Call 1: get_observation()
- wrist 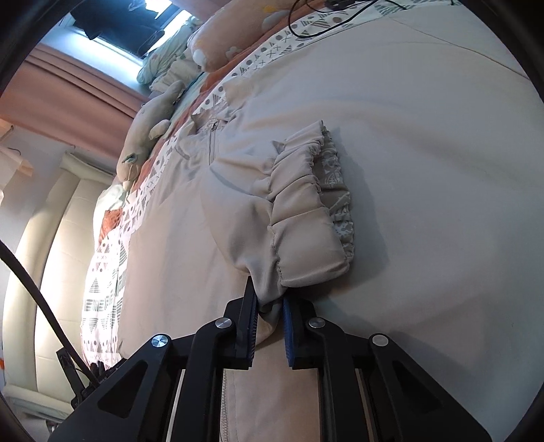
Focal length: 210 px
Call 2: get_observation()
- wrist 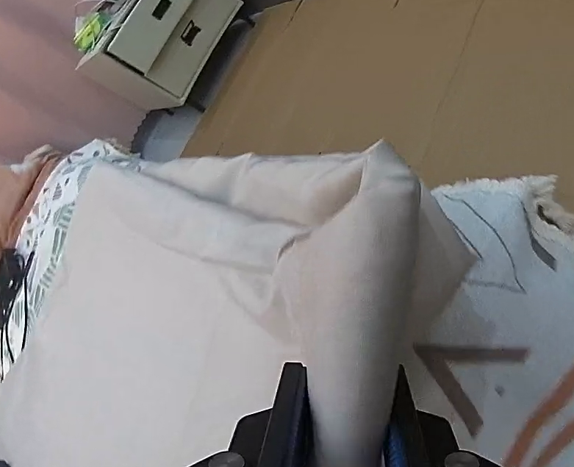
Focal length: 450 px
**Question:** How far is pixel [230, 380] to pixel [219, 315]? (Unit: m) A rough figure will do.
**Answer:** 0.03 metres

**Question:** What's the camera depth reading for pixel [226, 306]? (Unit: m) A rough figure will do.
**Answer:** 0.18 metres

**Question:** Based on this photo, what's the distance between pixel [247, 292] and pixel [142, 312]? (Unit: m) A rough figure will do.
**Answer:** 0.07 metres

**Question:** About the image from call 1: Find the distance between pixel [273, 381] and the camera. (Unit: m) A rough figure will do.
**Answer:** 0.10 metres

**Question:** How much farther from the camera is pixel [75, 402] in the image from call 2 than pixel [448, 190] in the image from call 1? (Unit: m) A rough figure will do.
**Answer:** 0.16 metres

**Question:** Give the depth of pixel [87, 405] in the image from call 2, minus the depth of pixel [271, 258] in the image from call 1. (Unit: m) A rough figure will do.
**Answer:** 0.13 metres

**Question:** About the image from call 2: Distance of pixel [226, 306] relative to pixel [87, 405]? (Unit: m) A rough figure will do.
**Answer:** 0.12 metres

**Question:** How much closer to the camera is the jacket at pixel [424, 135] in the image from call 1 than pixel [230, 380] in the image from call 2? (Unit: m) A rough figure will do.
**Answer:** 0.07 metres

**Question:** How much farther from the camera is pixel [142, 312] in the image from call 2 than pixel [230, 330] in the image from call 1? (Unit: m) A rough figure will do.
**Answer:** 0.15 metres

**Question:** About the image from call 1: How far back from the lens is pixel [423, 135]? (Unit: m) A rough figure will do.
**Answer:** 0.09 metres

